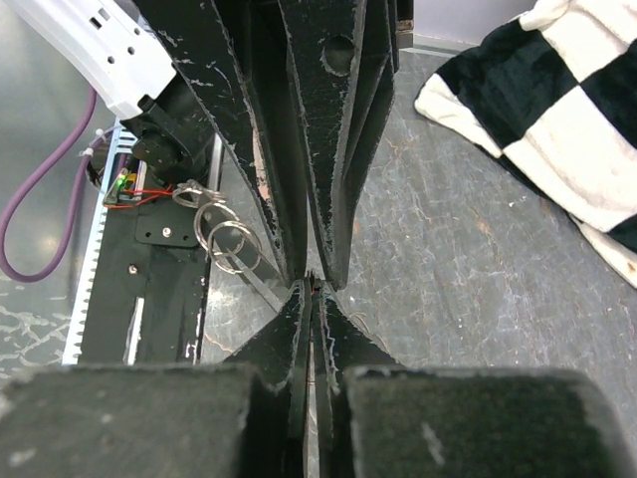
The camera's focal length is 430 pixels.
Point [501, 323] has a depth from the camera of 51.1 cm.
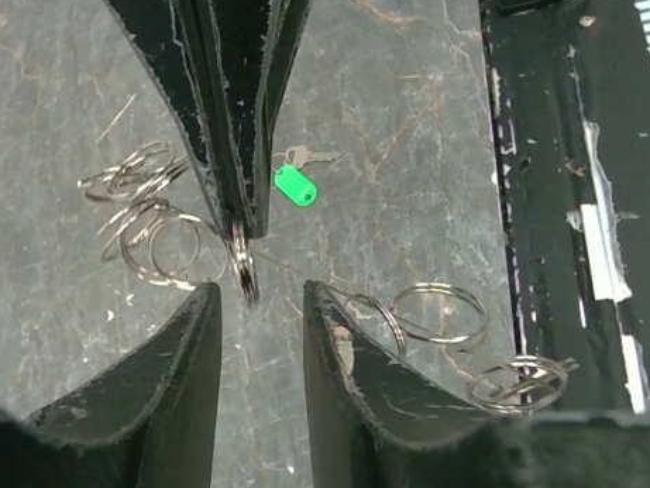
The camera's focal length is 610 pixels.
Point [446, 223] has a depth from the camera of 47.6 cm.
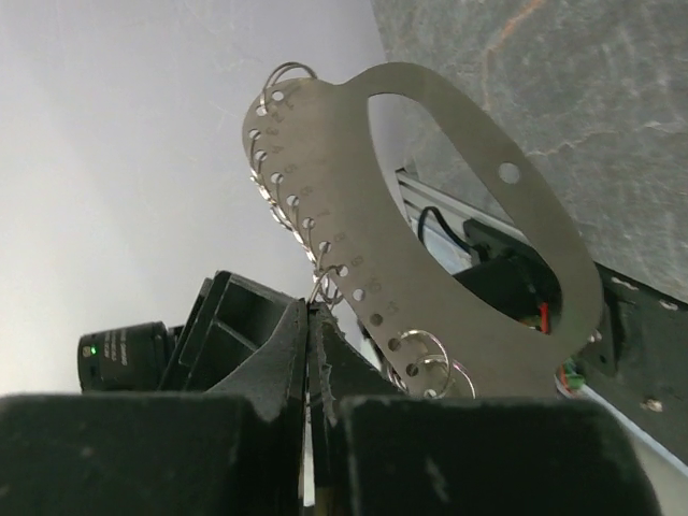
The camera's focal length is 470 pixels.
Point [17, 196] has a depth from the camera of 57.0 cm.
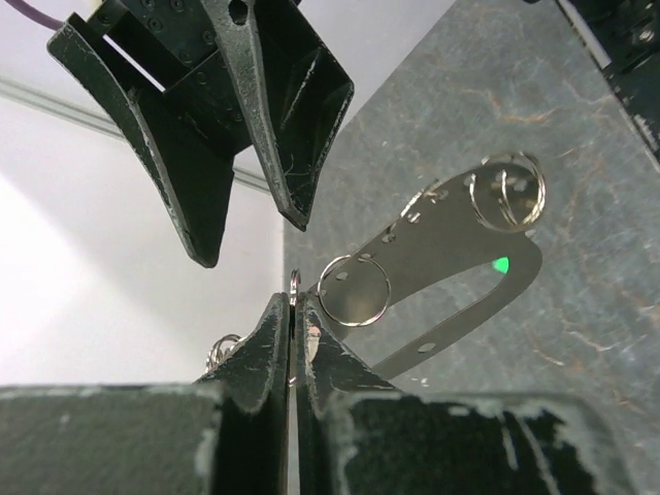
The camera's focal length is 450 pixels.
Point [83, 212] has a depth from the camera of 85.6 cm.
